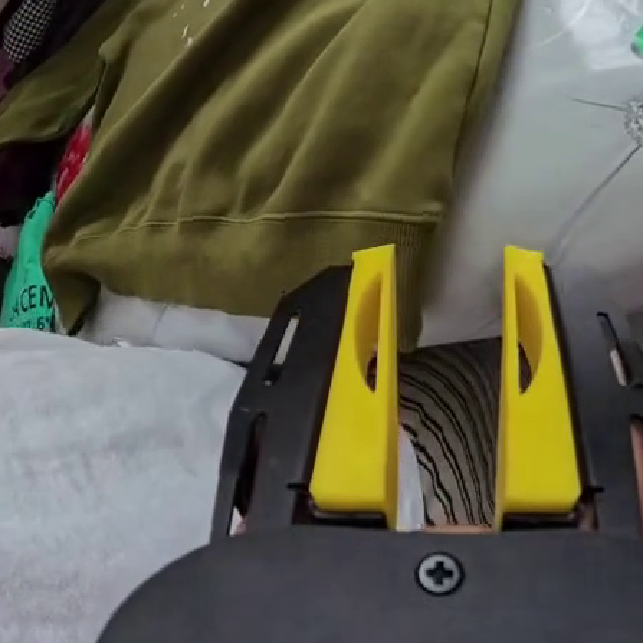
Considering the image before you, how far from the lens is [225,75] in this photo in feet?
1.494

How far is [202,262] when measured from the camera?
0.429m

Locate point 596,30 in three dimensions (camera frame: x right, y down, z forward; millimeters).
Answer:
(195, -215, 199)

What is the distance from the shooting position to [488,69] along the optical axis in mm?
242

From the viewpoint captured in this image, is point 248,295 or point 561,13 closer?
point 561,13

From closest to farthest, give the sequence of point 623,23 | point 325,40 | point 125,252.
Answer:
point 623,23 < point 325,40 < point 125,252

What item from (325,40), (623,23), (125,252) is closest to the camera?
(623,23)

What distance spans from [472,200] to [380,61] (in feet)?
0.474

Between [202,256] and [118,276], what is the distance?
0.656 feet

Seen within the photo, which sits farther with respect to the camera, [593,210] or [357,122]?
[357,122]

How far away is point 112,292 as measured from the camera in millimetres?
601

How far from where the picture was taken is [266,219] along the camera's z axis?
1.176ft

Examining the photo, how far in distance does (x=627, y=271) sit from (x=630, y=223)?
33 mm

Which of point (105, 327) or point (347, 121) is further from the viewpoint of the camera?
point (105, 327)

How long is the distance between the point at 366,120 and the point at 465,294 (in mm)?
161

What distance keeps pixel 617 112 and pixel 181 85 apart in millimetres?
510

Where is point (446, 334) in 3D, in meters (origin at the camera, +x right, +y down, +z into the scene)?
(0.099, 0.012, 0.312)

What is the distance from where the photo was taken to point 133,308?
0.571 meters

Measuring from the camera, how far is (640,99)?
184mm

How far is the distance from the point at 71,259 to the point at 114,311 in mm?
107

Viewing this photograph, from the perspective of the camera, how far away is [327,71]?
1.079ft

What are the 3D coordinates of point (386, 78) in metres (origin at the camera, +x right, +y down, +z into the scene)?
(0.045, -0.196, 0.287)

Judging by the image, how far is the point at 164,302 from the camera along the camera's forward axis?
19.90 inches
